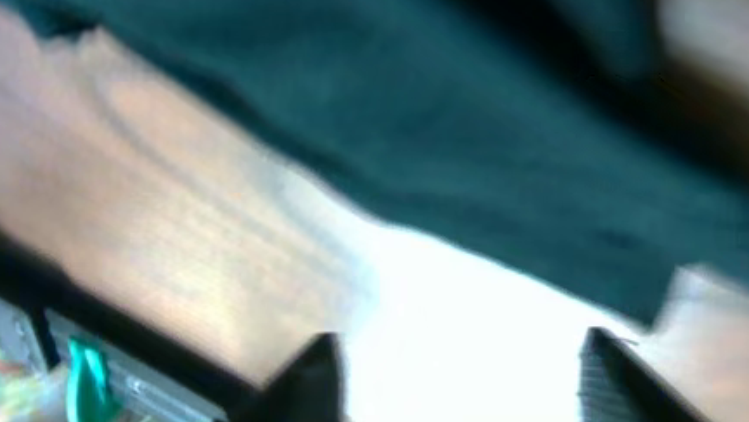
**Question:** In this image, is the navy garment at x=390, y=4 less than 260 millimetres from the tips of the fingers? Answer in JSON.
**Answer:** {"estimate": true}

